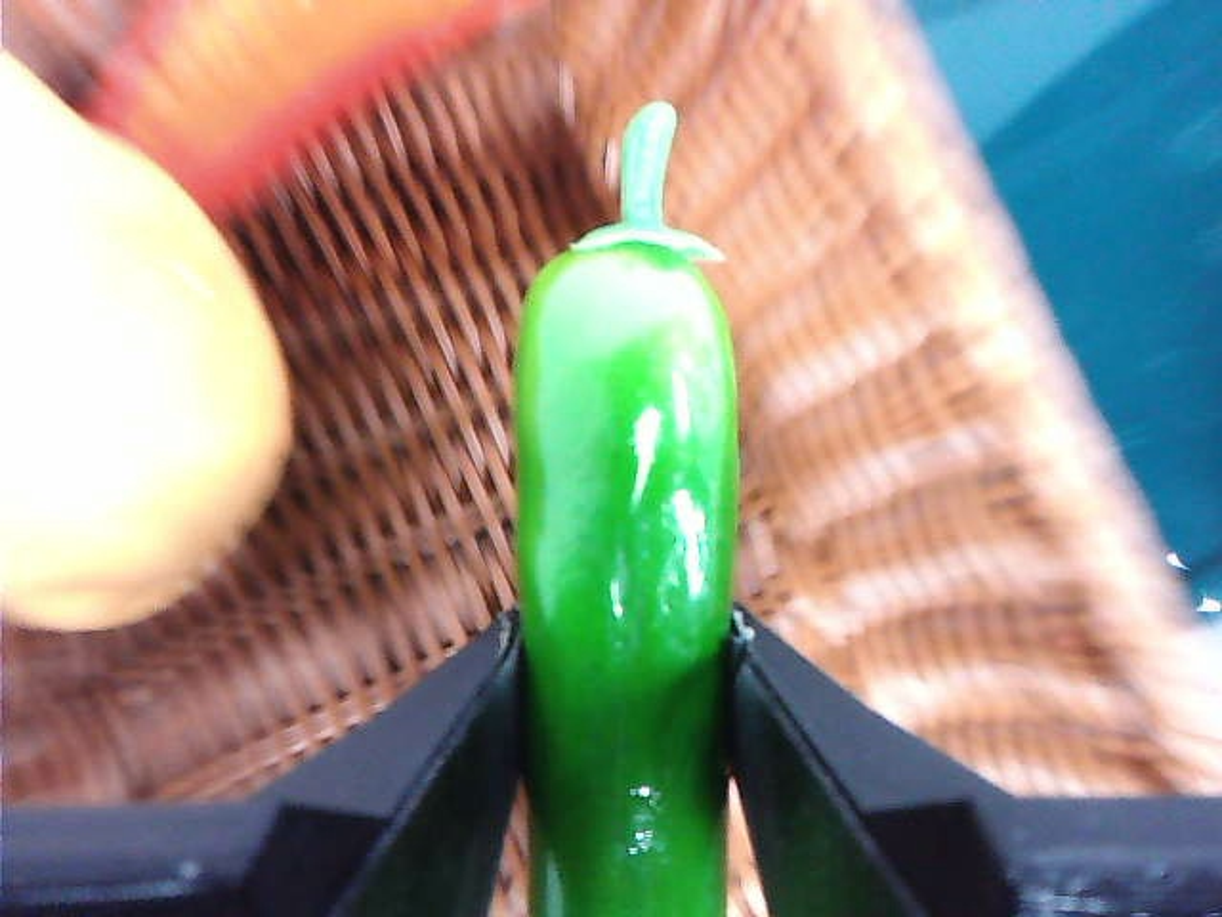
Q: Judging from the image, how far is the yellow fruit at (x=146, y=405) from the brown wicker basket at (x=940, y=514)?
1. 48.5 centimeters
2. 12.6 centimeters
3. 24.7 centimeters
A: 2
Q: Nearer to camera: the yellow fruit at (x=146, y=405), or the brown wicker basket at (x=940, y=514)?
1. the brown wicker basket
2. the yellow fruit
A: 2
